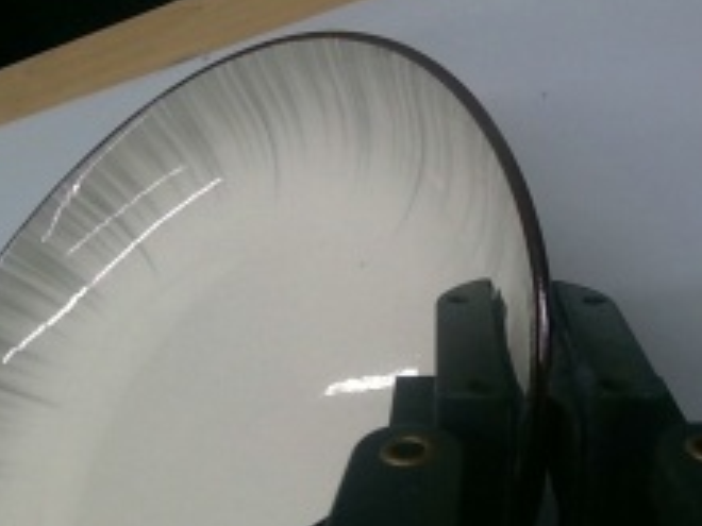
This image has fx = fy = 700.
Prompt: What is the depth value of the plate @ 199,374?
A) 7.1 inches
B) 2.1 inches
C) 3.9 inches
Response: A

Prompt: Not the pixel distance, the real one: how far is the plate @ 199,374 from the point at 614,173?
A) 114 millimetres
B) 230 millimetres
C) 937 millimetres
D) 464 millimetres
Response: A

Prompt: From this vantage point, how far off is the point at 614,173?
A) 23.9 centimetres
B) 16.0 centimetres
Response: B

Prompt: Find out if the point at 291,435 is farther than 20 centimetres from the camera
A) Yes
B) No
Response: B

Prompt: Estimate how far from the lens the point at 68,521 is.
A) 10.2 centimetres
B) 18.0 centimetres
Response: B

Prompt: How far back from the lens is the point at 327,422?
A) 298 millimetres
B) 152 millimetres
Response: B

